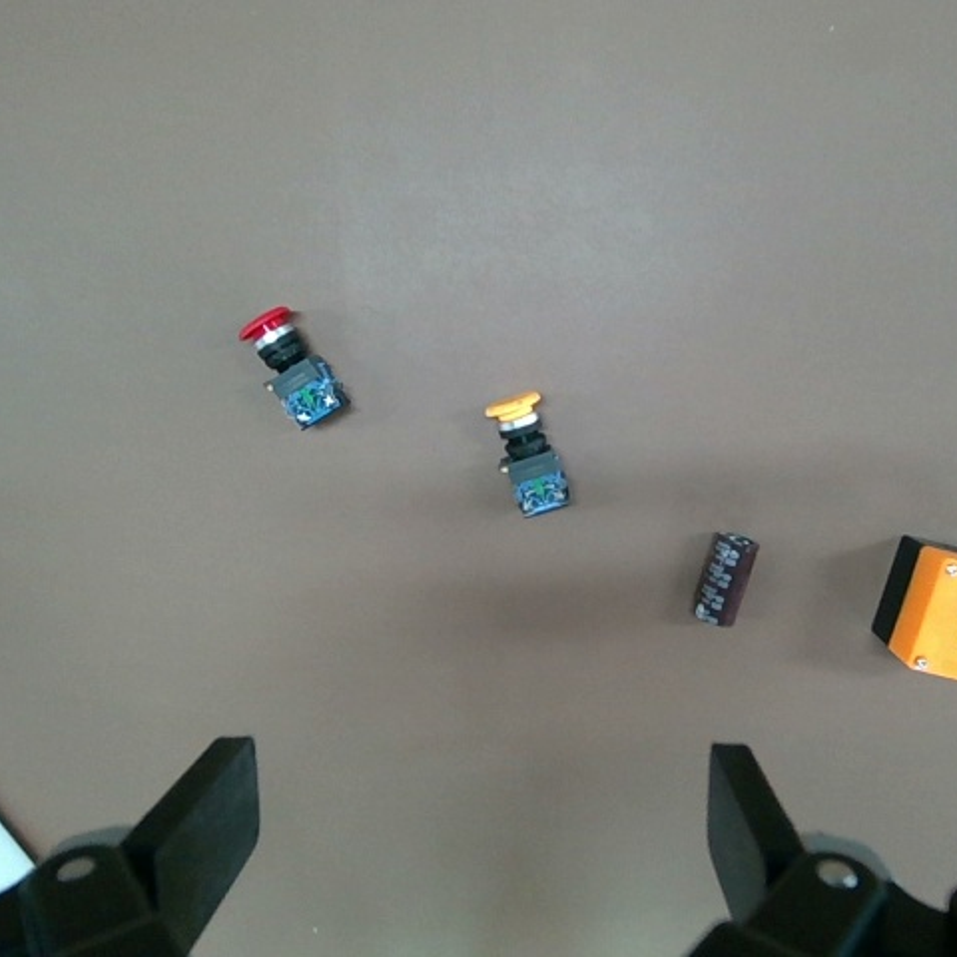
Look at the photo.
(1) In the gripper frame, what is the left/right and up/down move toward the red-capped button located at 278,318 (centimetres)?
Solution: Shift 15.9 cm left and 12.7 cm up.
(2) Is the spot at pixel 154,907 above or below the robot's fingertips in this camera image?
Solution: The spot at pixel 154,907 appears below the robot's fingertips in the camera image.
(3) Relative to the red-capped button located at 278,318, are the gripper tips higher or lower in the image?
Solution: The gripper tips are lower in the image.
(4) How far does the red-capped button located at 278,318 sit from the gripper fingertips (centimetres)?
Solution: It measures 41.6 cm.
